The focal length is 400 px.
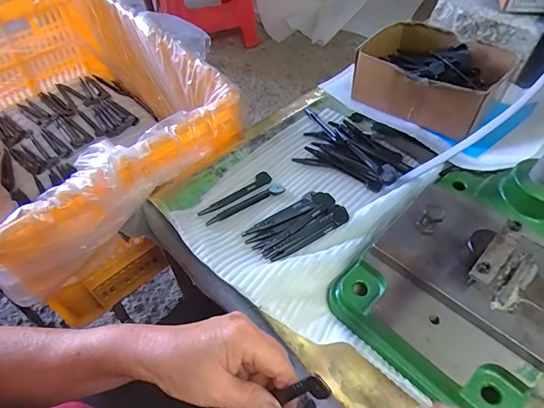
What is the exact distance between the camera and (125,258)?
0.56 metres

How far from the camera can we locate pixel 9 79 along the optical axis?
66.8cm

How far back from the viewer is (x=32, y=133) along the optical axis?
667mm

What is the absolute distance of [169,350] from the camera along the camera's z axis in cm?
27.2

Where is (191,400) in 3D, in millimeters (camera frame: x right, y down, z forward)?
(-55, 133, 266)

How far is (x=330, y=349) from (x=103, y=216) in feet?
0.89

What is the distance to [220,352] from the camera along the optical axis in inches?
10.50

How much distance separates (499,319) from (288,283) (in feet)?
0.55

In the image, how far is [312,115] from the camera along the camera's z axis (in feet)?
1.72

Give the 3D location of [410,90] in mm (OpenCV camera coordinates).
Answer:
(161, -132, 473)

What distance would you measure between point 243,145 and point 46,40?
0.46 m

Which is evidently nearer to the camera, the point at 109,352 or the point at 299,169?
the point at 109,352

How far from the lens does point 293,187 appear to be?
459 mm

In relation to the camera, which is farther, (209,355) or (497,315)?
(497,315)

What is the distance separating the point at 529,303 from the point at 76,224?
0.43 m

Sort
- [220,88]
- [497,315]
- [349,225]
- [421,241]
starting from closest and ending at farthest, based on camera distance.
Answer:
[497,315] → [421,241] → [349,225] → [220,88]

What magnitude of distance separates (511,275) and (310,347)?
0.17 metres

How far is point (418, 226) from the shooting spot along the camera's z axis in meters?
0.36

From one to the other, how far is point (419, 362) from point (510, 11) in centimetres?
45.7

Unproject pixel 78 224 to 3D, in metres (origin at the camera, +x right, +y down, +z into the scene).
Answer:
(-0.210, 0.023, 0.419)

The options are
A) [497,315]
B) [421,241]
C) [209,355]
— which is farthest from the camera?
[421,241]

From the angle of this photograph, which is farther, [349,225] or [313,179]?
[313,179]

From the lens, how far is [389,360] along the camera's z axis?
0.33m
